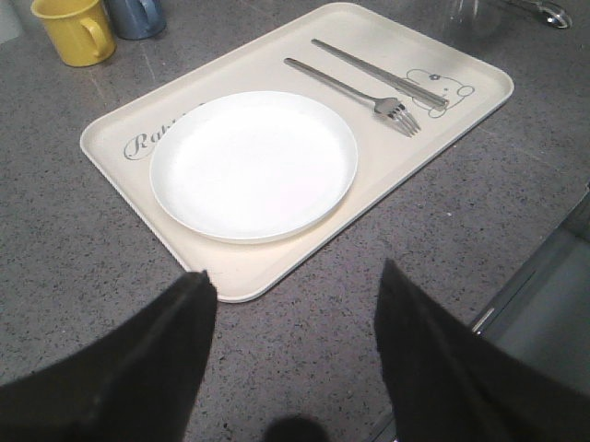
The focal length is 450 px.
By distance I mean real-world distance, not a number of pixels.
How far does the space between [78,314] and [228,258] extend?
0.377 ft

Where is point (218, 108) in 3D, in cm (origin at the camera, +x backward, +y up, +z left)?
(-45.2, 9.2, 7.8)

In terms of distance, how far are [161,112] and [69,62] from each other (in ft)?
0.537

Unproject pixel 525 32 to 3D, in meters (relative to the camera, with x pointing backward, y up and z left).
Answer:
(-0.534, 0.197, -0.269)

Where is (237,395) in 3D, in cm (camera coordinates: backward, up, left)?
(-29.2, -12.5, 3.7)

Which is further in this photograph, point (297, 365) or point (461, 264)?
point (461, 264)

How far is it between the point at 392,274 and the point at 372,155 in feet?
1.040

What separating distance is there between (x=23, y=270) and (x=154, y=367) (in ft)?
1.120

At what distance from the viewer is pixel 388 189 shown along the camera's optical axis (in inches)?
15.17

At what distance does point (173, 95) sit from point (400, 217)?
0.926 ft

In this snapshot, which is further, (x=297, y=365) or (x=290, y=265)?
(x=290, y=265)

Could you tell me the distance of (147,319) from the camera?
88 millimetres

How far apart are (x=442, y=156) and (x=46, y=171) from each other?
1.225 ft

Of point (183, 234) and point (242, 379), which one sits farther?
point (183, 234)

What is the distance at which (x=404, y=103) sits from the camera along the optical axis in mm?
466

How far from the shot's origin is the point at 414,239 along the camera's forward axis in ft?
1.178

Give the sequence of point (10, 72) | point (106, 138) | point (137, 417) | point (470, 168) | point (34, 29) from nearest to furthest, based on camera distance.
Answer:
point (137, 417) → point (470, 168) → point (106, 138) → point (10, 72) → point (34, 29)

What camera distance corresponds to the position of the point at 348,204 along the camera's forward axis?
1.251 feet

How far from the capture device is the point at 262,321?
0.323 meters

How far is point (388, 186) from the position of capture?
389 millimetres

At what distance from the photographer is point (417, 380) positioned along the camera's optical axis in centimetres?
9.2

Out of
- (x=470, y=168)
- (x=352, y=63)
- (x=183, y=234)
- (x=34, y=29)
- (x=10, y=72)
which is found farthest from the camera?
(x=34, y=29)

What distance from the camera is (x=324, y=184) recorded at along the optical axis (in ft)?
1.292
